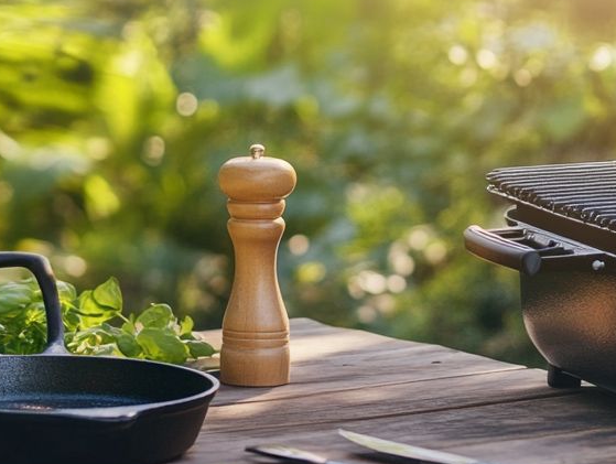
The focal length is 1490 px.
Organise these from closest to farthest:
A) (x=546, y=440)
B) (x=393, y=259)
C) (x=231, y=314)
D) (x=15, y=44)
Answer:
(x=546, y=440) → (x=231, y=314) → (x=15, y=44) → (x=393, y=259)

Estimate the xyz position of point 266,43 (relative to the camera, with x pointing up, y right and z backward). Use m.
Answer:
(1.02, -0.23, -8.04)

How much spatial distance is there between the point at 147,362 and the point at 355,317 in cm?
482

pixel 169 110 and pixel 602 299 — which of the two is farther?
pixel 169 110

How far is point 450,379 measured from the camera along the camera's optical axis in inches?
93.8

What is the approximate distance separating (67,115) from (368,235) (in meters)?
2.07

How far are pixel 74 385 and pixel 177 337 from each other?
1.06 ft

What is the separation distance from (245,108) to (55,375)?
5.82 metres

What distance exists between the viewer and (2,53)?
5417mm

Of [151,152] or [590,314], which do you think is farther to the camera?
[151,152]

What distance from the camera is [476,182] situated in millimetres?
7014

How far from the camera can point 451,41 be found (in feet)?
24.6

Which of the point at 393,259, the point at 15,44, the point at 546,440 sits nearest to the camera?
the point at 546,440

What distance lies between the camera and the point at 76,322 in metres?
2.44

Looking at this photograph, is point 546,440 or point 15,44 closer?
point 546,440

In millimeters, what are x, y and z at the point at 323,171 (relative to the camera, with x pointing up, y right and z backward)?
(310, 79, -7604)

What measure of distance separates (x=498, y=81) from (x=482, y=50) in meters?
0.23

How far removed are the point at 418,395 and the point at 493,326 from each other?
4029 mm

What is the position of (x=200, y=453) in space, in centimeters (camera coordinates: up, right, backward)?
(-28, -14, -190)

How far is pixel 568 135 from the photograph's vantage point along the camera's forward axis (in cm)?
679

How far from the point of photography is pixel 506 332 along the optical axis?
20.2ft

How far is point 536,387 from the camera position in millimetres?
2296

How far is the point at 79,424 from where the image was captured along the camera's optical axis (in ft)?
5.64
